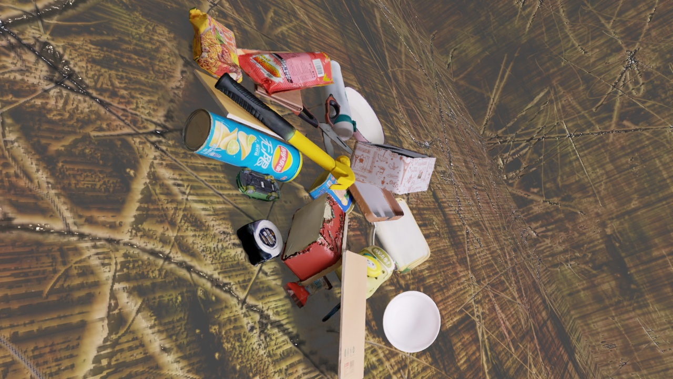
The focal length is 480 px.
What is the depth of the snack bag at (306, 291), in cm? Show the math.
Opposite edges: (290, 297), (325, 276)
Actual size across the view ~ 6.9 cm
Apparent size = sqrt((325 - 290)**2 + (297 - 276)**2) = 41 px
Distance = focal length * actual size / apparent size = 480 * 6.9 / 41 = 80.8 cm
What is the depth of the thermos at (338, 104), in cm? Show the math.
Opposite edges: (330, 60), (351, 137)
Actual size across the view ~ 19.9 cm
Apparent size = sqrt((351 - 330)**2 + (137 - 60)**2) = 80 px
Distance = focal length * actual size / apparent size = 480 * 19.9 / 80 = 119.4 cm
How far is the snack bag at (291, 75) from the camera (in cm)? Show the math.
Opposite edges: (240, 68), (331, 68)
Actual size across the view ~ 19.3 cm
Apparent size = 331 - 240 = 91 px
Distance = focal length * actual size / apparent size = 480 * 19.3 / 91 = 101.8 cm
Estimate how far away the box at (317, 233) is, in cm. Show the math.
Opposite edges: (313, 200), (313, 281)
Actual size across the view ~ 13.7 cm
Apparent size = 281 - 200 = 81 px
Distance = focal length * actual size / apparent size = 480 * 13.7 / 81 = 81.2 cm
